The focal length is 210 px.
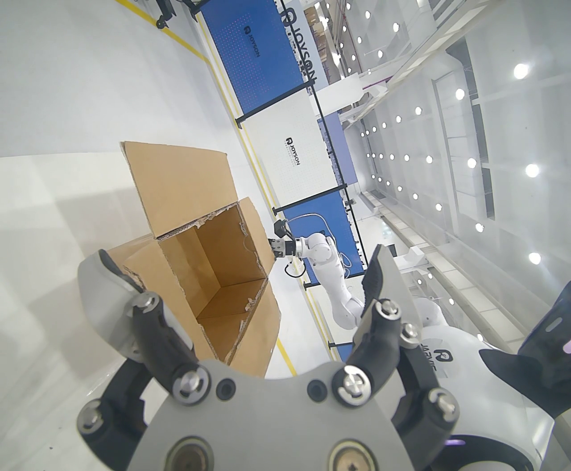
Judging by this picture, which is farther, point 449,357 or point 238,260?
point 238,260

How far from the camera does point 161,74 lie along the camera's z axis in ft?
5.37

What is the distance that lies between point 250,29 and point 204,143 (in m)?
1.73

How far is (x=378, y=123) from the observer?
7266 millimetres

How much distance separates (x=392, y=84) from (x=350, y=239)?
17.754 feet

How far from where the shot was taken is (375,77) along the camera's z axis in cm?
549.7

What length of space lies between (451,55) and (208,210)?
6741mm

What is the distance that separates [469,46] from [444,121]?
160.5cm

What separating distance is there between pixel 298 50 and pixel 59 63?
261.2cm

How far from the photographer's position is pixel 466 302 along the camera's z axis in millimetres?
5117

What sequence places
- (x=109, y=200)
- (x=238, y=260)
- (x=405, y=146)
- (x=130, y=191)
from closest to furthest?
(x=109, y=200)
(x=130, y=191)
(x=238, y=260)
(x=405, y=146)

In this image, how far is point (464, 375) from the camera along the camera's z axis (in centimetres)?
36.4

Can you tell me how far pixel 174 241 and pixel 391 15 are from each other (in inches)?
293.35

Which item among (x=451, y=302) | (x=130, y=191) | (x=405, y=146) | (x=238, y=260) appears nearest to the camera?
(x=130, y=191)

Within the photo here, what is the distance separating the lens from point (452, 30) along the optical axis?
342.6cm

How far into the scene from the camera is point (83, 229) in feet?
1.10

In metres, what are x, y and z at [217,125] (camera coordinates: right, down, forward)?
(-0.612, -1.264, 2.344)

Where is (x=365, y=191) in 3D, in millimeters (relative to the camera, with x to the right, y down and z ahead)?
(3493, -1826, 8042)

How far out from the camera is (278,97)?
2.63 m

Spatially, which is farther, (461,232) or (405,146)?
(405,146)

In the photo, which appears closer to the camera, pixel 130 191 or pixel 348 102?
pixel 130 191

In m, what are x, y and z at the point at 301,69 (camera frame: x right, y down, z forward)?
(0.356, -2.130, 2.598)

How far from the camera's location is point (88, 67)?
3.453 ft
